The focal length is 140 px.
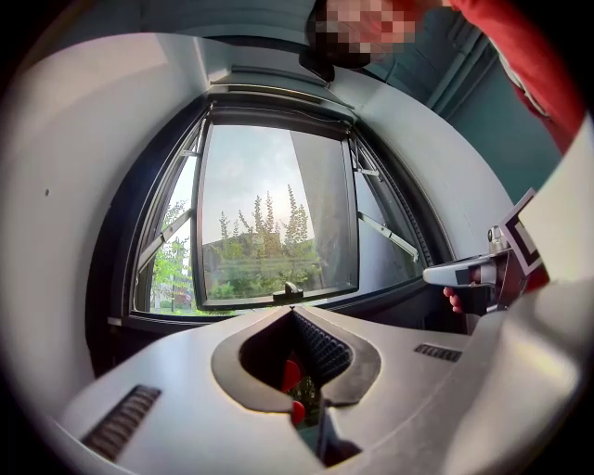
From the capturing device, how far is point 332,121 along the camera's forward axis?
54.6cm

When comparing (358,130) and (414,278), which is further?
(358,130)

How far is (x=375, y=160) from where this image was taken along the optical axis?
0.468m

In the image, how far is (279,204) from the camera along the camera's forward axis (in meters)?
0.548

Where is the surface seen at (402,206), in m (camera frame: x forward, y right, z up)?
(0.384, 0.342, 0.098)

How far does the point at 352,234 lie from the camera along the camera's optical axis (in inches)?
24.41

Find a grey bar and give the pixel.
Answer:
(269,82)

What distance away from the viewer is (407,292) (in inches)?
9.04

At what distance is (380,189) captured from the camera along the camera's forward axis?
1.621 feet

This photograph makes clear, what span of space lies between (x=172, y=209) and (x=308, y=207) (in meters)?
0.487

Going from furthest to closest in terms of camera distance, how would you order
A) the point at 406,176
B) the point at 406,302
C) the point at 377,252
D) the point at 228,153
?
the point at 377,252 > the point at 228,153 > the point at 406,176 > the point at 406,302

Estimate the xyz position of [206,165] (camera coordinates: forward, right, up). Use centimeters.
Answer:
(46.4, -34.7, 27.9)

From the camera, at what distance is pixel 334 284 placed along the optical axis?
0.616 meters

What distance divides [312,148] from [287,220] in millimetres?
369

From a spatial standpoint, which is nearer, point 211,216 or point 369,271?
point 211,216

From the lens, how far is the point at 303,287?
569 mm

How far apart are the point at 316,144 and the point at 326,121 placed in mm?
118

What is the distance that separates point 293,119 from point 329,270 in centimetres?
69.9
